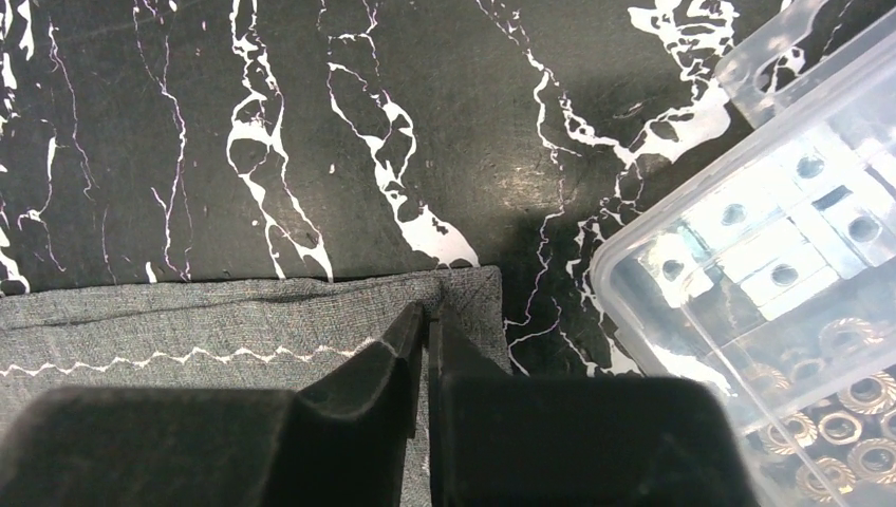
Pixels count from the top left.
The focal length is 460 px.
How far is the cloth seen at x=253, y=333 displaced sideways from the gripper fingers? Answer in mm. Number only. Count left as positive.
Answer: +68
